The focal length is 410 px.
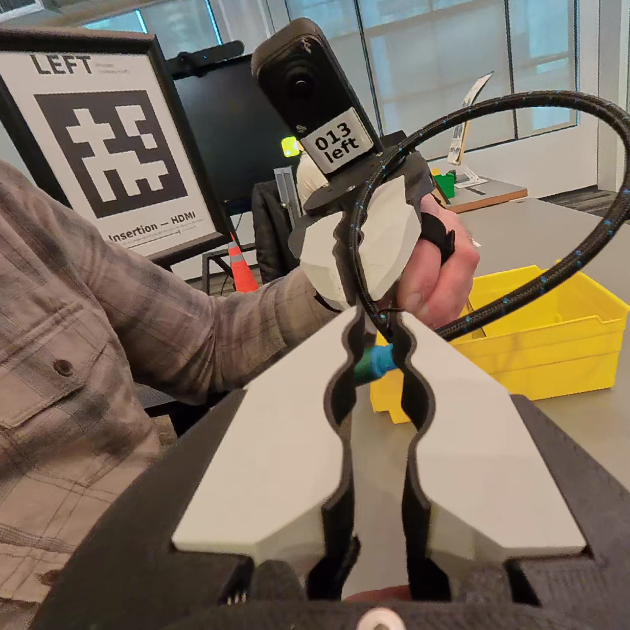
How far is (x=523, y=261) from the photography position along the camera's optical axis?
94.5cm

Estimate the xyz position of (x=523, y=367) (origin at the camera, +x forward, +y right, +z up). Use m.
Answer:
(0.424, 0.234, -0.060)

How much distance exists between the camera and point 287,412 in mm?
89

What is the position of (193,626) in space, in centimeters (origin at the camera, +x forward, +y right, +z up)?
(5.0, -1.5, -3.8)

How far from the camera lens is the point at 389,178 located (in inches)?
9.16

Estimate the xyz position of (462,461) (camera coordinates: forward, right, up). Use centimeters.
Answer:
(7.2, 2.8, -2.8)

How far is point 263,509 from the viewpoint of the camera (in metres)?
0.068

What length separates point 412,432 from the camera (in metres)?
0.468

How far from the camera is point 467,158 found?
4.672 meters

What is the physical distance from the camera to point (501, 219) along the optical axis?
1444mm

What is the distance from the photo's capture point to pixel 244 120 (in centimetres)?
363.4

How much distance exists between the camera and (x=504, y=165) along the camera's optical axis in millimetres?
4665
